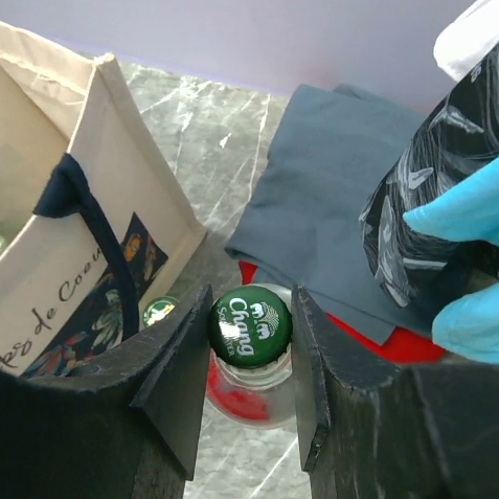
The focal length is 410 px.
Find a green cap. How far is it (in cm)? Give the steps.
Location: (251, 320)
Opposite edges: (250, 286), (250, 367)
Span in pixels = 367 - 286 = 81 px
Physical span ~ 2.5 cm
Distance from the camera = focal length * physical span / span in pixels = 410 * 2.5 / 81 = 12.7 cm
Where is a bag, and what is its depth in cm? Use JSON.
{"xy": [25, 117], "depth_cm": 35.0}
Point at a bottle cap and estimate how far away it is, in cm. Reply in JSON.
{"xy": [160, 305], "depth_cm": 25.7}
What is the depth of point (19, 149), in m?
0.363
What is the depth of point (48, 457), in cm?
5.0
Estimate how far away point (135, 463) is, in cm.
7.2
